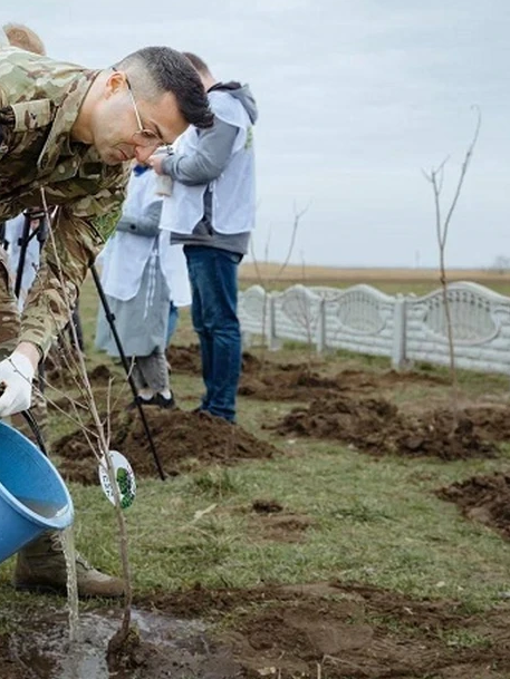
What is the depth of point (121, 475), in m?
2.908
